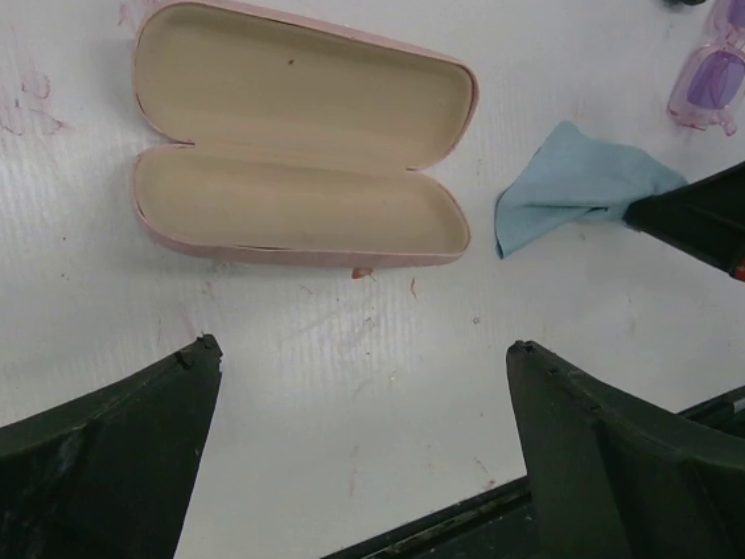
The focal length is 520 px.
How far does the camera sit from the blue cloth located at (579, 176)?
[a] 35.4cm
[b] 17.1cm
a
How long is the pink case located at (303, 122) in actual size?
[a] 15.2cm
[b] 7.6cm
a
How wide is the pink case located at (303, 122), so I know how far to open the claw?
[a] 6.5cm
[b] 15.7cm
[c] 10.1cm
[d] 4.1cm
c
